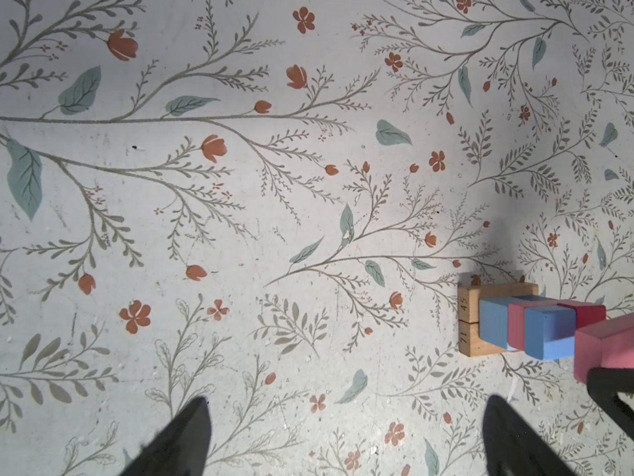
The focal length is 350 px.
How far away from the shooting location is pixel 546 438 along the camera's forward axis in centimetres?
31.8

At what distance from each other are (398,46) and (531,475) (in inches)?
10.74

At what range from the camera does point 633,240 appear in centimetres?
35.1

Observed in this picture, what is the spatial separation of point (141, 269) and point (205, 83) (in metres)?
0.115

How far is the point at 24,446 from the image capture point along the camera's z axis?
209 mm

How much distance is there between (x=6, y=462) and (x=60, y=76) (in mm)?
197

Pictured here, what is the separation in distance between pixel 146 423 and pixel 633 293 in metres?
0.457

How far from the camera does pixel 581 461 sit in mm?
331

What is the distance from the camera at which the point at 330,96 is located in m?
0.253

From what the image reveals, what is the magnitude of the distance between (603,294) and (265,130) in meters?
0.362

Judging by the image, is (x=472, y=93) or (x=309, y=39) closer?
(x=309, y=39)

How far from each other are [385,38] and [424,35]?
37mm

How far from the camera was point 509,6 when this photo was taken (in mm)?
299

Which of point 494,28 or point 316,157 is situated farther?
point 494,28

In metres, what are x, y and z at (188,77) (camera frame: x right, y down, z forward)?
(-0.080, -0.096, 0.226)

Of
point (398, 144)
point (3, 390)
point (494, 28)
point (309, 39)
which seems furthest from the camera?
point (494, 28)

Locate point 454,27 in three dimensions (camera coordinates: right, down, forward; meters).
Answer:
(0.119, -0.168, 0.282)

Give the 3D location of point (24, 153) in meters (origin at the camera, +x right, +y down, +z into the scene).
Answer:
(-0.159, -0.044, 0.205)

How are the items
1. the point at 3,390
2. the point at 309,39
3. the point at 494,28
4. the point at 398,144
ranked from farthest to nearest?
the point at 494,28, the point at 398,144, the point at 309,39, the point at 3,390

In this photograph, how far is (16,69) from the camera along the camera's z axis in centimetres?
20.3

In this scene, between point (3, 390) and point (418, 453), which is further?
point (418, 453)

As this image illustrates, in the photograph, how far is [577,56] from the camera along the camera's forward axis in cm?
32.4

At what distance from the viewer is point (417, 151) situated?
274 mm
